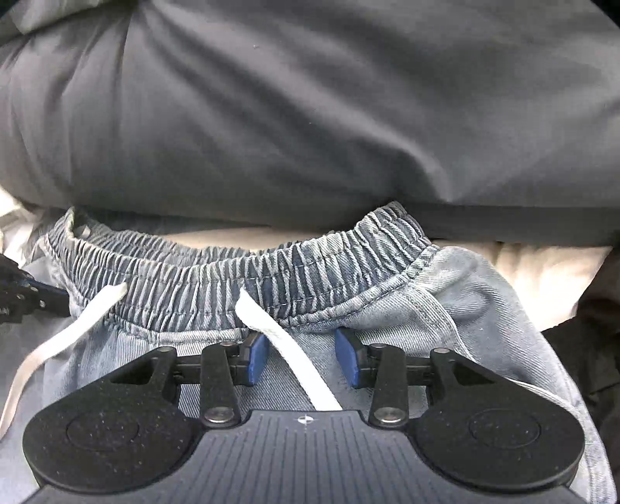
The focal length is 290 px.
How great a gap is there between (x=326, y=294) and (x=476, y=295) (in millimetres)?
79

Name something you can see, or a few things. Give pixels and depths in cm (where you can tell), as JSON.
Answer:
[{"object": "shorts", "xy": [446, 322], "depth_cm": 11.6}, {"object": "waistband", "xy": [233, 279], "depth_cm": 14.4}, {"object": "pillow", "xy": [310, 109]}]

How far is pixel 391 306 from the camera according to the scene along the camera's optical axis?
0.129 meters

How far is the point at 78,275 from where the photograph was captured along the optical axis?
138 millimetres

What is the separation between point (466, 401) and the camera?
55mm

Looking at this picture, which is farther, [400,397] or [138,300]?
[138,300]

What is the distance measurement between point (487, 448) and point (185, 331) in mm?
135

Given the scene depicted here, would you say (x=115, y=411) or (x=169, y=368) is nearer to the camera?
(x=115, y=411)

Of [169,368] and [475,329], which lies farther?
[475,329]

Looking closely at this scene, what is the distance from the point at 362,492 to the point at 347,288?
109 millimetres

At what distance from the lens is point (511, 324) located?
0.119 meters

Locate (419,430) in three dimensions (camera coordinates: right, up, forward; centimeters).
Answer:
(2.4, -3.5, 4.8)

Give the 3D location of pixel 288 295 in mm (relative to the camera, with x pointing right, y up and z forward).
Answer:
(-9, -17, 144)

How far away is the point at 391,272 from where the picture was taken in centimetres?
13.7

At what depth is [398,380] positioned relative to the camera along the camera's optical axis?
7.1 cm

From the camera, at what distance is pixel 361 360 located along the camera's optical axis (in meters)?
0.095

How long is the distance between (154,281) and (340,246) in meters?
0.102

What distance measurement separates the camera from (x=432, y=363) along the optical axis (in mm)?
81
